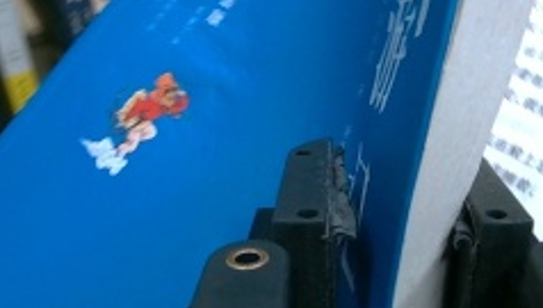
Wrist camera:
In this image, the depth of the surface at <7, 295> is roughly 184 mm.
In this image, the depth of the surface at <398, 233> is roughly 73 mm.
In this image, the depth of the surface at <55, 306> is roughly 176 mm.
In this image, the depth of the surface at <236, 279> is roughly 69 mm.
